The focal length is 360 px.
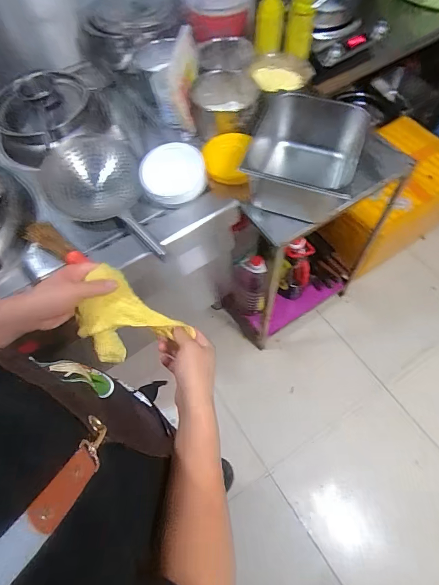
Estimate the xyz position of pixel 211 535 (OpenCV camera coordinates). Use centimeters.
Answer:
(-0.8, 25.7, 37.6)

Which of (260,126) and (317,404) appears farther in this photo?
(317,404)

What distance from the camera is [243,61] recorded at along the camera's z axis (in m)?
1.191

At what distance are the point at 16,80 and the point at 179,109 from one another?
60.7cm

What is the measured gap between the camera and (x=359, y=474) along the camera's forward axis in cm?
134.6

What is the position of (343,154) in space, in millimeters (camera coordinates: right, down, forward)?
(366, -408, 1049)

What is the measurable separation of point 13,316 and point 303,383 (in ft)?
4.295

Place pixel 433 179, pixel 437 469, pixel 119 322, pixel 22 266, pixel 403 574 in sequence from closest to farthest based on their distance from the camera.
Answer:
pixel 119 322, pixel 22 266, pixel 403 574, pixel 437 469, pixel 433 179

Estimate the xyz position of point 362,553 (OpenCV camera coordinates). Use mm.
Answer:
(486, 890, 1214)

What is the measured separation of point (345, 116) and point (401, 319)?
3.571 ft

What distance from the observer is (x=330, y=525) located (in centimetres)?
126.9

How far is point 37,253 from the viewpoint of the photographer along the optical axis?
988mm

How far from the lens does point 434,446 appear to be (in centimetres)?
139.9

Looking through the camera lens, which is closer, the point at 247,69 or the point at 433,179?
the point at 247,69

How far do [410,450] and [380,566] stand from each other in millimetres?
407

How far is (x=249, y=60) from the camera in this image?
1176mm

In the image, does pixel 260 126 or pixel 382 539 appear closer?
pixel 260 126

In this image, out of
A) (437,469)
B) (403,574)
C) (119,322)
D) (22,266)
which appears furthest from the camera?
(437,469)

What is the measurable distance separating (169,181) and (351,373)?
3.618 ft

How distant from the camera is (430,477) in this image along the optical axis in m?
1.311

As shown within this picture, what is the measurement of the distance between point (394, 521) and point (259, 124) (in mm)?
1398

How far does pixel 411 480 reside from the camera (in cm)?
130.4

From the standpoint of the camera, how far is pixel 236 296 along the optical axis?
156.7cm
